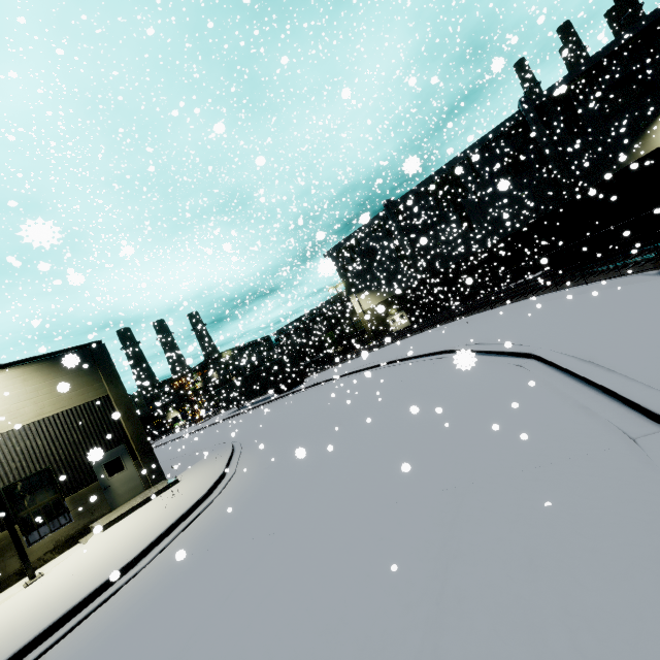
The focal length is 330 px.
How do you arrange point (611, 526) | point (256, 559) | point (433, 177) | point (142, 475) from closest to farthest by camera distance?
point (611, 526), point (256, 559), point (142, 475), point (433, 177)

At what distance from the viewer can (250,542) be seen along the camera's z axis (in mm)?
6914

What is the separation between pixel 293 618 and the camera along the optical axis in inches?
169

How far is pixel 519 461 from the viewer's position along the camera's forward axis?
17.4ft

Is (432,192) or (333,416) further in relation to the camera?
(432,192)

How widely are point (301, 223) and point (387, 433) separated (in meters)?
6.37

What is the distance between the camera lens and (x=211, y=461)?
16.4 m

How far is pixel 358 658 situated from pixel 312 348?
4501cm

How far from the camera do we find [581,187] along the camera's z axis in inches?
1276

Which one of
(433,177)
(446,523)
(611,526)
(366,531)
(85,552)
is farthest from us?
(433,177)

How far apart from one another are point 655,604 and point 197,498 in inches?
450

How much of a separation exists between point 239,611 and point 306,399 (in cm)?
1927

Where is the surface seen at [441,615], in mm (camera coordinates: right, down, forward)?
(1152, 2935, 3396)

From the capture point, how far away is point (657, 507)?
3430 mm

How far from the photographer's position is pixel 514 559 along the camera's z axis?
3633 mm

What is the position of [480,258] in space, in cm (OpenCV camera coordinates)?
(1658, -792, 3647)

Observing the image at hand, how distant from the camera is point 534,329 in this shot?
11.9m

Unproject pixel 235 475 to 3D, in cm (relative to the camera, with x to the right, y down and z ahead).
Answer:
(-364, 562, 1272)

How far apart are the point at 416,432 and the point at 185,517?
24.8ft

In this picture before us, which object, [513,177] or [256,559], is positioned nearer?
[256,559]

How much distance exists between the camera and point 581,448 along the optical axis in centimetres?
493

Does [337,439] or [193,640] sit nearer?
[193,640]

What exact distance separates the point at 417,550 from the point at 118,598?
711 centimetres
